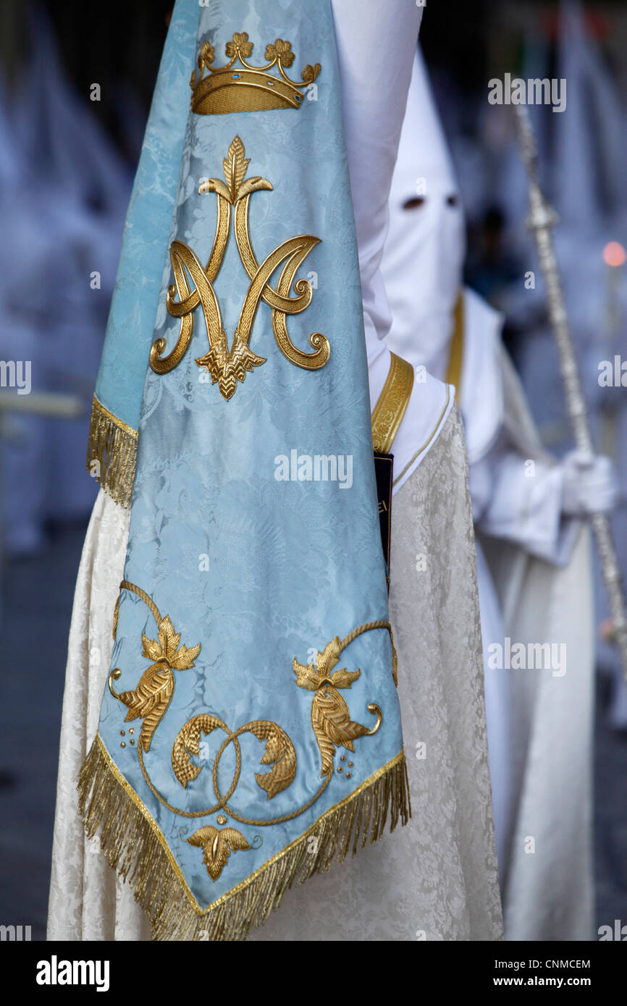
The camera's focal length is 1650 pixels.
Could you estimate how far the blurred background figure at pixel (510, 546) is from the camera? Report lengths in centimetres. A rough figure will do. Depth: 356 cm.
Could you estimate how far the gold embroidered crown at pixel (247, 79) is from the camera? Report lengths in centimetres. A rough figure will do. Depth: 215 cm.
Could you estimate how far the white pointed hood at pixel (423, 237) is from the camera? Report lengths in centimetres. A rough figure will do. Depth: 333 cm.
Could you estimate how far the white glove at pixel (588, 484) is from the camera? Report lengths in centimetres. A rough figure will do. Depth: 338 cm.
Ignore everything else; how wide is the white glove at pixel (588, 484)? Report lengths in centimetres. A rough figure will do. It's about 11 cm across.
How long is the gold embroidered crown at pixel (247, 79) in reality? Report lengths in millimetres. My estimate is 170 mm.
